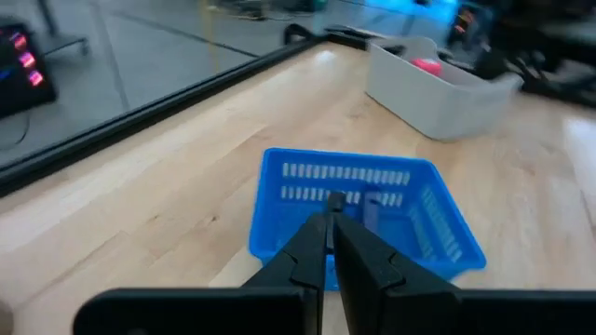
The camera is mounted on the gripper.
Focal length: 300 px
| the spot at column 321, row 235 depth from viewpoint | 8 cm |
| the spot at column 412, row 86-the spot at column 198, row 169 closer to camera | The spot at column 198, row 169 |
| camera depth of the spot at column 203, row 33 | 346 cm |
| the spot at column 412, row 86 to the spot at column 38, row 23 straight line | 351 cm |
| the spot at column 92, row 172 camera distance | 31 cm |
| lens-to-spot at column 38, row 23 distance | 263 cm |
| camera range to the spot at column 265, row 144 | 38 cm |
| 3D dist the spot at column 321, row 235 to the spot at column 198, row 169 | 27 cm |
